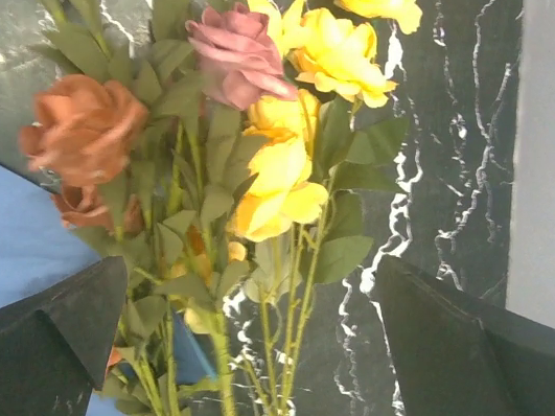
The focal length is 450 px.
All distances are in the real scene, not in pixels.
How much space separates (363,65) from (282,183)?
3.18 inches

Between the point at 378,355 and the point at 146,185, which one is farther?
the point at 378,355

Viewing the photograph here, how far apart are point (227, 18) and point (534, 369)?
19.7cm

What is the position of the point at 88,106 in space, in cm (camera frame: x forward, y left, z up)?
(19.1, 8.2, 4.4)

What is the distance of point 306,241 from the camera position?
289 millimetres

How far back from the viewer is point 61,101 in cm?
18.7

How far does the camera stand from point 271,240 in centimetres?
27.0

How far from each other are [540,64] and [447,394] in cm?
31.7

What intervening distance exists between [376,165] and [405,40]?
0.09 m

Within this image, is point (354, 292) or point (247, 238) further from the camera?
point (354, 292)

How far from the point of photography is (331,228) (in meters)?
0.29

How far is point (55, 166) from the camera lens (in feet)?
0.61

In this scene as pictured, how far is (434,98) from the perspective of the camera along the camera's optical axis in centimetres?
32.6

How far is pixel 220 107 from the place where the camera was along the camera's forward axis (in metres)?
0.21

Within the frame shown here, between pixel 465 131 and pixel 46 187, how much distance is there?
29.1cm

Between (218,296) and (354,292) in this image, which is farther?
(354,292)

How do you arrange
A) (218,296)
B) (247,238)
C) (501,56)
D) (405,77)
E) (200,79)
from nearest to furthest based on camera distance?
1. (200,79)
2. (218,296)
3. (247,238)
4. (405,77)
5. (501,56)

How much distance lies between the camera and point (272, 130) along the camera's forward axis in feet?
0.81

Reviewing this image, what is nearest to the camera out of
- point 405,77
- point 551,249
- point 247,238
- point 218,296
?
point 218,296

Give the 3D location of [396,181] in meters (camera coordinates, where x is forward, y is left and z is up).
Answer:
(0.335, -0.086, 0.019)

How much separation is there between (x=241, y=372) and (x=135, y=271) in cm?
14.6

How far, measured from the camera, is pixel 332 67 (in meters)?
0.25

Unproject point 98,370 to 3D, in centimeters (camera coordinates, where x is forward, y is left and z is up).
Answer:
(11.9, 4.8, -4.4)
